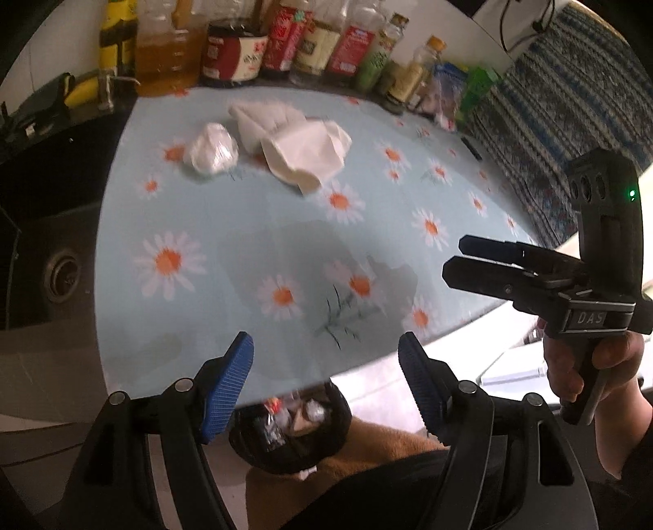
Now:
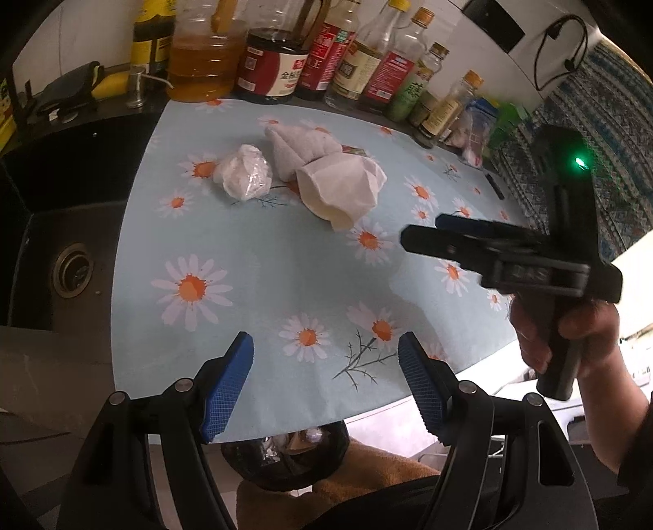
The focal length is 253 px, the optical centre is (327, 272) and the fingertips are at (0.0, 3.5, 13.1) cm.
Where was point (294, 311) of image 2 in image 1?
[268, 273]
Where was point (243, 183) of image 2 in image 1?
[210, 157]
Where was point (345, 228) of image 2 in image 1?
[314, 190]
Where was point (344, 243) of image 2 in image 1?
[314, 205]
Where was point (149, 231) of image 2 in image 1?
[126, 215]
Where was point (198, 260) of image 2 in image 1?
[173, 235]
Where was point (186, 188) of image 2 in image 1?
[159, 172]
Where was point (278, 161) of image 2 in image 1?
[244, 135]
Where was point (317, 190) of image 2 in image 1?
[282, 157]
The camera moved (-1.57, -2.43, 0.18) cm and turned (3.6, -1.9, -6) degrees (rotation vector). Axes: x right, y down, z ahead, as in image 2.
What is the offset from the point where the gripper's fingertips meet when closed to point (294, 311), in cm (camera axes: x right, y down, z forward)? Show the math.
Same point in image 1: (268, 273)
Lens distortion: small
Without the rotation = (268, 273) rotated by (-3.6, 1.9, 6) degrees = (276, 283)
Shift in y = 283 - 311 = -28 px
Pixels from centre = 283 - 272 = 11 px
Depth = (focal length * move down - pixels from centre * move ahead) / shift = (253 * (-2.43) - 11 * 0.18) / (-28) = (-614.79 - 1.98) / (-28) = -616.77 / (-28) = 22.0 cm
Right of the camera: about -3.0 cm
Down from the camera: about 3.5 cm
Offset = (right, down, depth) - fingertips = (-3.0, 3.5, 22.0) - (0.0, 3.5, 13.1) = (-3.0, 0.0, 8.9) cm
If I closed now, would that point be between the fingertips? no
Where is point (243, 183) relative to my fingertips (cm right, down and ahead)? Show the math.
Same point in image 1: (210, 157)
Lens distortion: too large to triangulate
Estimated depth: about 20.5 cm
Right of the camera: about -7.5 cm
Down from the camera: about -7.9 cm
Offset = (right, down, depth) - fingertips = (-7.5, -7.9, 20.5) - (0.0, 3.5, 13.1) = (-7.5, -11.4, 7.4) cm
If I closed now, would that point be between the fingertips? no
